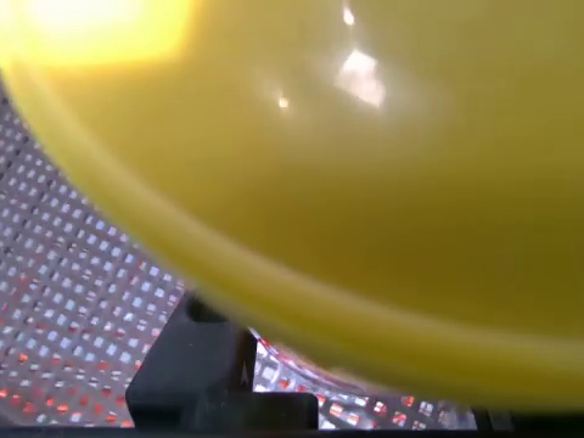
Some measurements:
Input: Report the depth value at point column 82, row 254. [mm]
Output: The distance between the lens and point column 82, row 254 is 265 millimeters.
Input: the depth at point column 28, row 180, in mm?
Output: The depth of point column 28, row 180 is 287 millimeters.
Input: Does point column 155, row 270 sit beyond the 100 millimeters mark from the camera?
Output: yes
Input: How far is point column 104, row 268 from me, looking through this camera, in mm?
Output: The distance from the camera to point column 104, row 268 is 261 millimeters.
Input: For this image, determine the depth of point column 119, row 312. [mm]
Output: The estimated depth of point column 119, row 312 from the camera is 254 millimeters.
